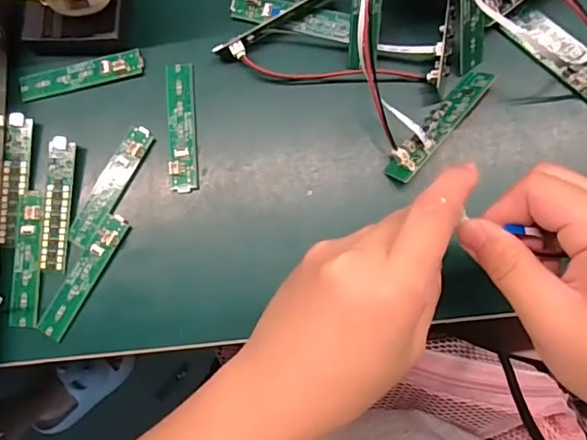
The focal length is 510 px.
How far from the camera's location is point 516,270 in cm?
20.5

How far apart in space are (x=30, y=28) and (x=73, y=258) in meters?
0.150

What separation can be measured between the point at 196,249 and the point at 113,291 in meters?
0.058

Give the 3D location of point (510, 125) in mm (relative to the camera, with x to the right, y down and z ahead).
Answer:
(130, -57, 310)

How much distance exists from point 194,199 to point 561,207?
0.209 metres

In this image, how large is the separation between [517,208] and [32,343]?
0.286 m

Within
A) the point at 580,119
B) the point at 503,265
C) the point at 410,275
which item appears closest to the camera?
the point at 410,275

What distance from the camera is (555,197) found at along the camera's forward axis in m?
0.199

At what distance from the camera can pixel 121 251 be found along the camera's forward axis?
12.66 inches

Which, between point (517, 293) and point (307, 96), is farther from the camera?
point (307, 96)

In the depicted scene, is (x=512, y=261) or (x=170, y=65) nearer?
(x=512, y=261)

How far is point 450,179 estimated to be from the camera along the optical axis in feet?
0.681

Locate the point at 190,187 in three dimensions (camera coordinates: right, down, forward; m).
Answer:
(-0.065, -0.021, 0.322)

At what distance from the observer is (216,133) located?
32.7 cm

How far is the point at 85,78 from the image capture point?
1.108 feet

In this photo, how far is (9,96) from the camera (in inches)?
13.02

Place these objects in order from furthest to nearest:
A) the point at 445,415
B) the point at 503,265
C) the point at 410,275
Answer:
the point at 445,415 > the point at 503,265 > the point at 410,275

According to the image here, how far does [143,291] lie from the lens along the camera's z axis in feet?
1.051

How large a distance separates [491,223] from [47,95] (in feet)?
0.945

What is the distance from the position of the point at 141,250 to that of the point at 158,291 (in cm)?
2.8

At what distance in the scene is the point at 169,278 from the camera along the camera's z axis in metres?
0.321

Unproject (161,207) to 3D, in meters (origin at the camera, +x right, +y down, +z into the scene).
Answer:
(-0.084, -0.008, 0.325)

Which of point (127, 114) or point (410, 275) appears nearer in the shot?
point (410, 275)
